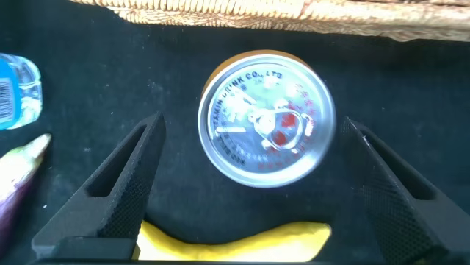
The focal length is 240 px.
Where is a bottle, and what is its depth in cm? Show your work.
Pixel: (20, 76)
Endpoints: (20, 57), (20, 126)
Apparent size = 126 - 57 = 69 px
True size: about 5.3 cm
Depth = focal length * true size / apparent size = 240 * 5.3 / 69 = 18.4 cm
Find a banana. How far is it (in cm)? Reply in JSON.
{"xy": [292, 242], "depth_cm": 19.7}
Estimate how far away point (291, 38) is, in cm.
17.2
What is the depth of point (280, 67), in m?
0.100
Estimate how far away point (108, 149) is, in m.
0.208
